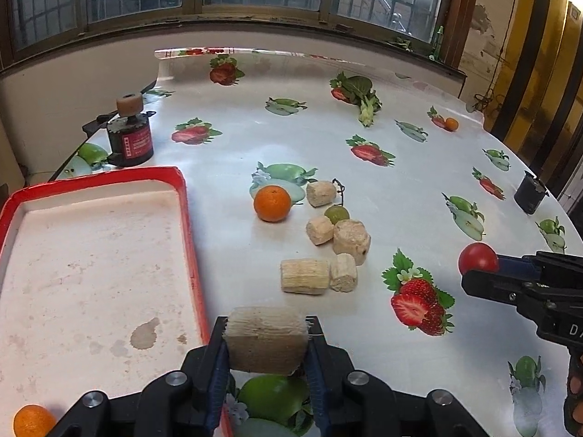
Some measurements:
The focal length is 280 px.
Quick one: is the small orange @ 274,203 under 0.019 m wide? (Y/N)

N

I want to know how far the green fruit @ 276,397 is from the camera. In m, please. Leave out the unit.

0.174

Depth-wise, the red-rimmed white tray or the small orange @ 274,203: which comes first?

red-rimmed white tray

